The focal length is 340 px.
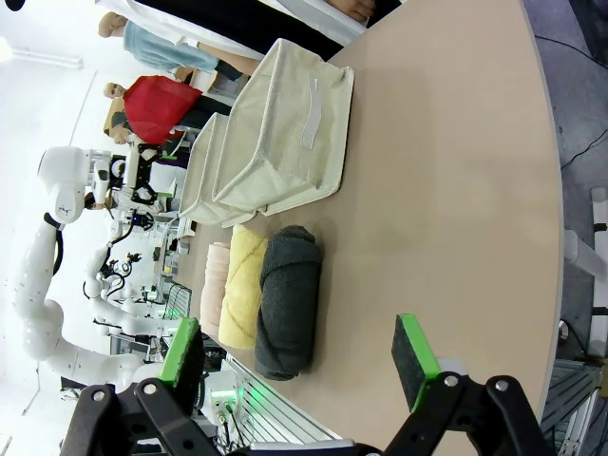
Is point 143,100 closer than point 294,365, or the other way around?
point 294,365

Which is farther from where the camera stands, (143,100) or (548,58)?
(143,100)

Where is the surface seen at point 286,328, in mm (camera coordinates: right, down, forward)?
(-24, 123, 443)

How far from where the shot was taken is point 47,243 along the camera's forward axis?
71.1 centimetres

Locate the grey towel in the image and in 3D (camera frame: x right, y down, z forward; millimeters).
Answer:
(290,299), at (-19, 86, 448)

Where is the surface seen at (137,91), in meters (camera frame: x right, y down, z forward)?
(-1.612, -1.374, 2.865)

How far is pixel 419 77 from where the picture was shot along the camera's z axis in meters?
0.383

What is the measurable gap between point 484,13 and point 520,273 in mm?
288

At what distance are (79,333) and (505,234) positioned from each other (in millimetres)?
5860

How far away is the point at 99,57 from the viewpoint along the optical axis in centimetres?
431.1

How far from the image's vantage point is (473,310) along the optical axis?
27.1 centimetres

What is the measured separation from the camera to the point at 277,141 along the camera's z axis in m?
0.448

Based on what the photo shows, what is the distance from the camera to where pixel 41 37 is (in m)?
3.476

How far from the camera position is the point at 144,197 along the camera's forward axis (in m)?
0.778

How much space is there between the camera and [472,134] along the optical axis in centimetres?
30.3

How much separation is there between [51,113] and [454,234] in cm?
629.5

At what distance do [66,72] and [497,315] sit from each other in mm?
6648

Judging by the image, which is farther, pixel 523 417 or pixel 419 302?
pixel 419 302
